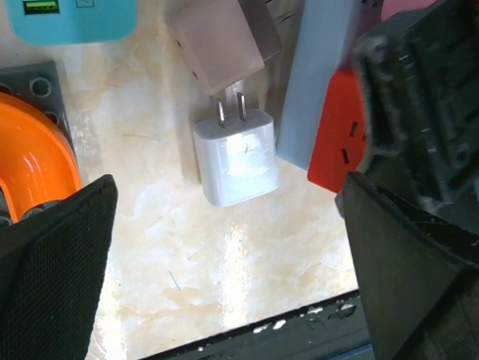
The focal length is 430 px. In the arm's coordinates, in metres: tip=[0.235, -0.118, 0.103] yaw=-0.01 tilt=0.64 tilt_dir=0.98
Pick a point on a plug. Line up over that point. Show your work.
Plug: at (232, 137)
Spot straight below the gripper: (166, 109)
Gap right in the image ≈ 0.028 m
Gap up in the image ≈ -0.011 m
Image right, in the arm's axes = (cos(yaw), sin(yaw)) = (cos(-0.01), sin(-0.01)) = (1.000, -0.010)
Image up, in the arm's axes = (-sin(yaw), cos(yaw)) = (0.010, 1.000)
Move = gap right × image right + gap up × image up = 0.028 × (1.000, -0.010) + (-0.011) × (0.010, 1.000) = (0.028, -0.011) m
Target = tip + move = (0.235, -0.118) + (0.028, -0.011) = (0.263, -0.129) m
Distance to move = √(0.028² + (-0.011)²) = 0.030 m
Lined up already (within 0.02 m)? 0.030 ≥ 0.02, so no
